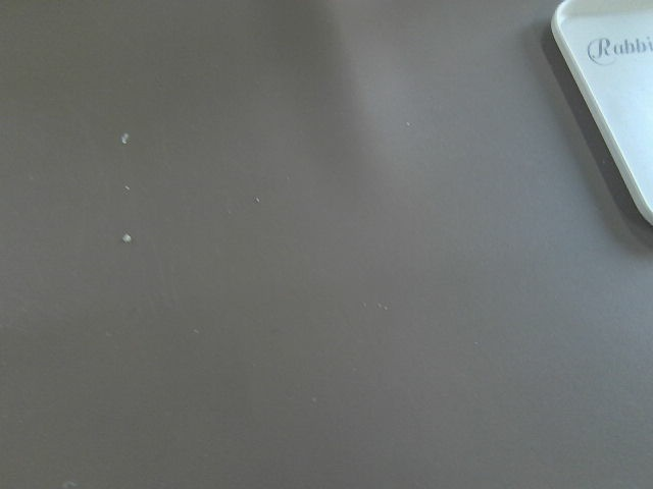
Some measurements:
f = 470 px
Measured from the camera, the spot at [330, 322] is 27.8 cm away.
The image puts the spot at [591, 299] at a depth of 30.4 cm.
The spot at [448, 419] appears at a camera distance of 26.7 cm.
